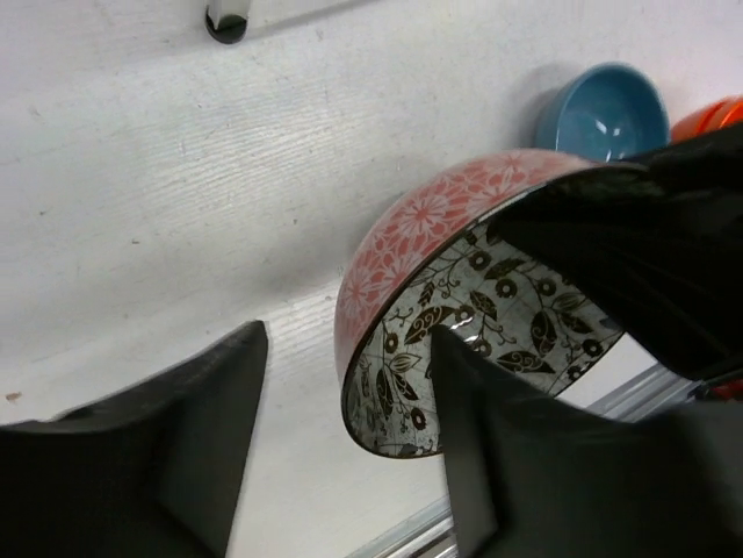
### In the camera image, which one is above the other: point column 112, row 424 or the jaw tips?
The jaw tips appear above point column 112, row 424 in the camera image.

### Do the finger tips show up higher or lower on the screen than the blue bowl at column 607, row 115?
The finger tips are lower in the shot.

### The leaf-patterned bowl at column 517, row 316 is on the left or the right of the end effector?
right

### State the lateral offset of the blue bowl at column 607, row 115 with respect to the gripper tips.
Close to 0.20 m to the right.

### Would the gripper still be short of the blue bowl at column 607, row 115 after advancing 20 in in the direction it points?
No.

